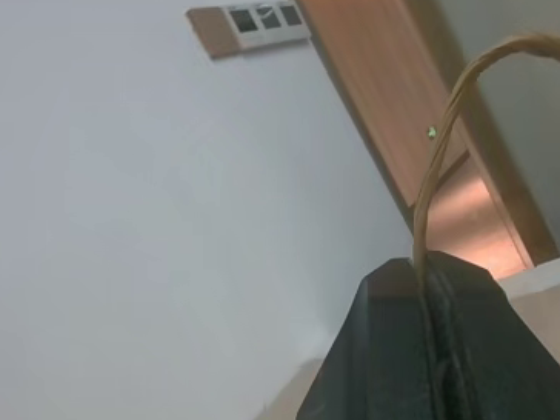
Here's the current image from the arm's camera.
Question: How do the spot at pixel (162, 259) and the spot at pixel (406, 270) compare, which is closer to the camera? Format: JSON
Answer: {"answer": "spot at pixel (406, 270)"}

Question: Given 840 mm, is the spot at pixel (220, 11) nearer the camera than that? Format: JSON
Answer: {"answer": false}

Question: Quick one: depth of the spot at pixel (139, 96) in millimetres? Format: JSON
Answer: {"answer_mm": 934}

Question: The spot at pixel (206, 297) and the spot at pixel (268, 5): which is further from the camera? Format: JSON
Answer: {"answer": "spot at pixel (268, 5)"}

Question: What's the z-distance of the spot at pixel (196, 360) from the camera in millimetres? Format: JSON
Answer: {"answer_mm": 822}

